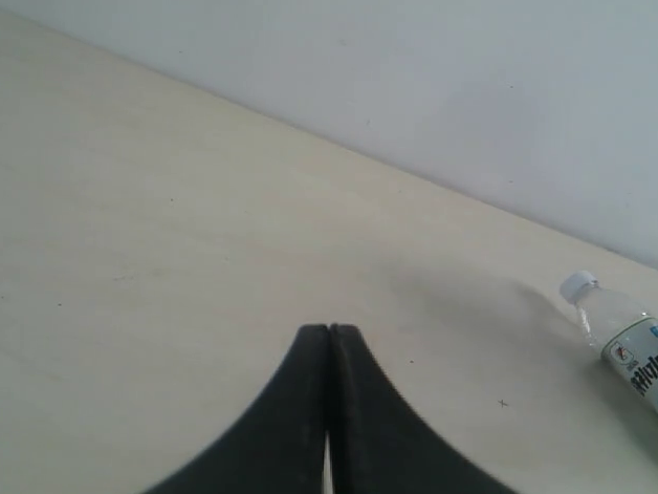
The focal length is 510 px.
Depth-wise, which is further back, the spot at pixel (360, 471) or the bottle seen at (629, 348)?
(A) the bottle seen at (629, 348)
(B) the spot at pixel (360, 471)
(A)
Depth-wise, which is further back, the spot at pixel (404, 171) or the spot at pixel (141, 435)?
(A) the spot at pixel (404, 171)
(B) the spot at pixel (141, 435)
(A)
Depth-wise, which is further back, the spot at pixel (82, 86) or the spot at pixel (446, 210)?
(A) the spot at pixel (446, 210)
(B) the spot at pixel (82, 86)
(A)
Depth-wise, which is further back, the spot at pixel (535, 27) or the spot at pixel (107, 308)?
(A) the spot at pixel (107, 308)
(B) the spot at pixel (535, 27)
(B)
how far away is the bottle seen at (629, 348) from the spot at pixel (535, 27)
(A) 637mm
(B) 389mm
(B)
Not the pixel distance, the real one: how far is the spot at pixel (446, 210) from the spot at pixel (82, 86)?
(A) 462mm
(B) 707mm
(A)
